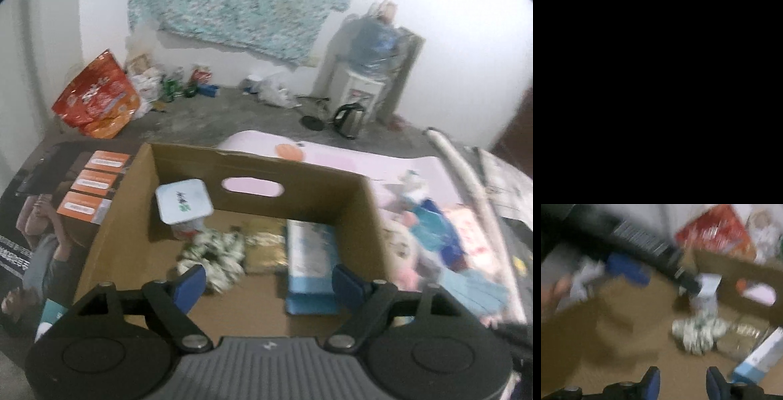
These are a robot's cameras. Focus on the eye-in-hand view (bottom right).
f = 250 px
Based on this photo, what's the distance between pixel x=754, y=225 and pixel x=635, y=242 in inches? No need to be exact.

65

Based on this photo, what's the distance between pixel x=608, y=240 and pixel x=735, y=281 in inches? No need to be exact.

10

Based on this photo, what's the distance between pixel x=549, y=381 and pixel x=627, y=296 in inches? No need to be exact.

6

